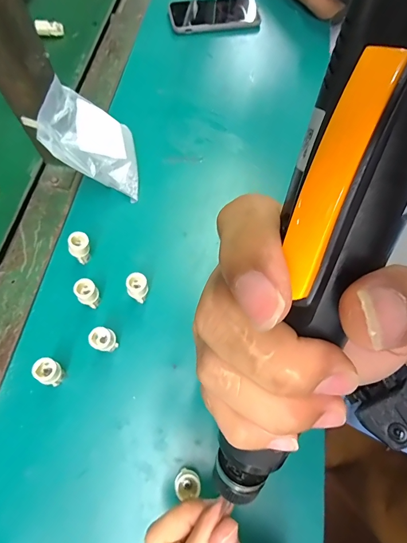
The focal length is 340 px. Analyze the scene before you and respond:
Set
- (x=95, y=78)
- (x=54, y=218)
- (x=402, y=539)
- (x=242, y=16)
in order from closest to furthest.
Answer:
(x=402, y=539) < (x=54, y=218) < (x=95, y=78) < (x=242, y=16)

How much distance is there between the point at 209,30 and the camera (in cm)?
53.2

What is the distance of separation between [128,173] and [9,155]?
17.1 centimetres

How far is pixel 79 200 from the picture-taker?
40.0 cm

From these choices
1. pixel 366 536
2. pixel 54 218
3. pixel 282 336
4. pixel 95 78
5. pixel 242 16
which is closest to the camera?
pixel 282 336

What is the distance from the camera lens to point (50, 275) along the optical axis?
36.5cm

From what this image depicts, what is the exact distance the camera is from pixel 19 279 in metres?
0.360

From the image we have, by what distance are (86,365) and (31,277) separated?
116 millimetres

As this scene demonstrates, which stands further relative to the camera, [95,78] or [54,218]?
[95,78]

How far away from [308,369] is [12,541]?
31.6cm

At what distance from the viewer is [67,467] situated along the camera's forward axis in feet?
0.971

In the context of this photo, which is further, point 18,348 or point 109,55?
point 109,55

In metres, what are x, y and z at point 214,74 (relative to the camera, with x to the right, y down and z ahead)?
(0.016, -0.289, 0.496)

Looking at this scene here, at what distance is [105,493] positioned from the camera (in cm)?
29.2

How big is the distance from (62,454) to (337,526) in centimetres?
27.0

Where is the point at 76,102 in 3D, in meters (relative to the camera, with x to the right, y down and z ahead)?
(-0.140, -0.186, 0.371)

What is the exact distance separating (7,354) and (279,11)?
66.6cm

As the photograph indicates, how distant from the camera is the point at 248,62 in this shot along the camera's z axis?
1.716ft

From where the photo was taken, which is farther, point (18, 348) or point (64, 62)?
point (64, 62)

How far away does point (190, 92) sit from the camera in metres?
0.477

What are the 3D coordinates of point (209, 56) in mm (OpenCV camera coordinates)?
(9, -324, 509)

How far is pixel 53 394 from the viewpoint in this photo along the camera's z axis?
0.316 meters

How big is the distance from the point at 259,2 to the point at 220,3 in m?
0.083
